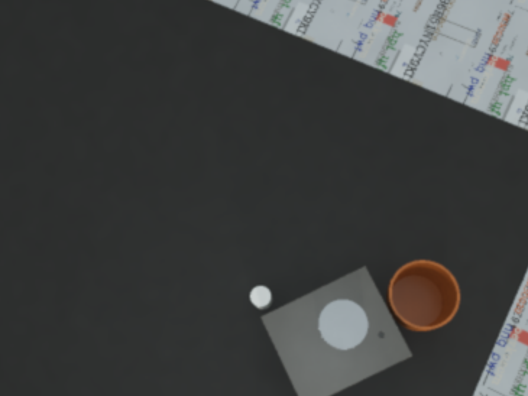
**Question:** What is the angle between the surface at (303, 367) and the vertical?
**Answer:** ~90°

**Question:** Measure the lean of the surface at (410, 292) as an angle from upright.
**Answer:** ~90°

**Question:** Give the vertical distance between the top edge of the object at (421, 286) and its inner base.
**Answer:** ~7 cm

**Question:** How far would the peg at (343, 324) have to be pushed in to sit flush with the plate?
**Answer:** ~2 cm

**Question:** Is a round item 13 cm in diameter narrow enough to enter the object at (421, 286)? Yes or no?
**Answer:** no

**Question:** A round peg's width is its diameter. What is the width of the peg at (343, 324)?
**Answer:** ~5 cm

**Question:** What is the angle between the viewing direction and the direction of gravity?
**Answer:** ~15°

